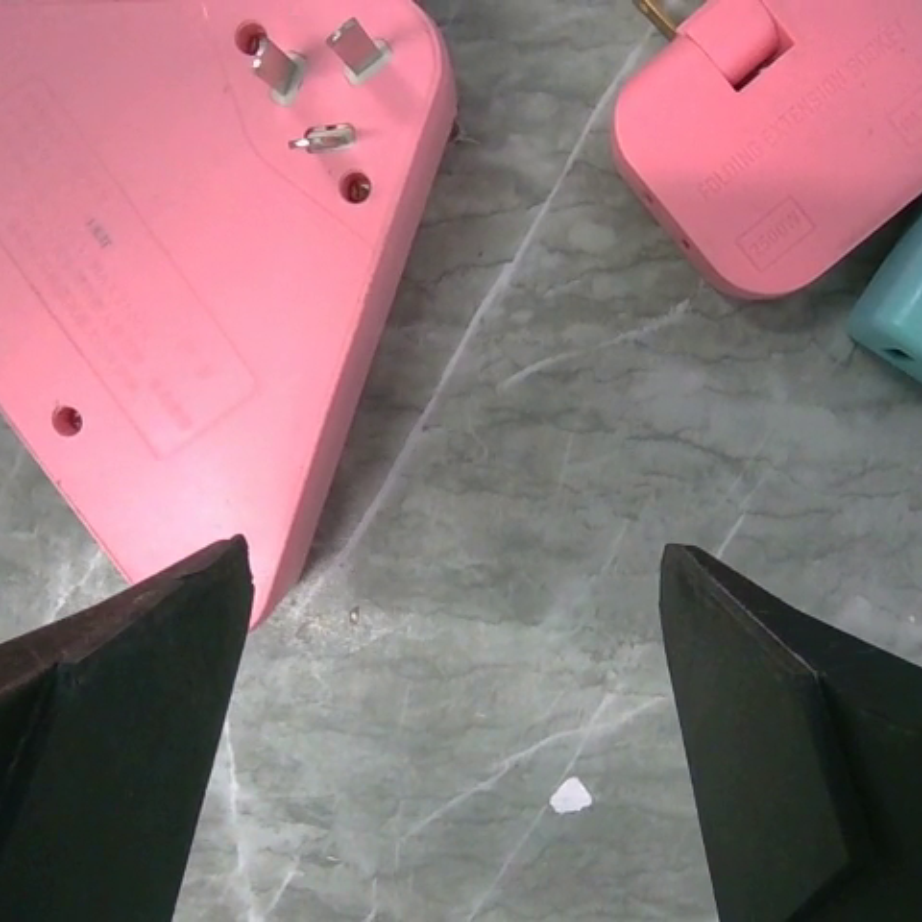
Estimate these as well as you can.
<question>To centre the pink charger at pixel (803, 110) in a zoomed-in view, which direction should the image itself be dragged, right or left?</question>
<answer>left</answer>
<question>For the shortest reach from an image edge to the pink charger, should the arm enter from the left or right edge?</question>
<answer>right</answer>
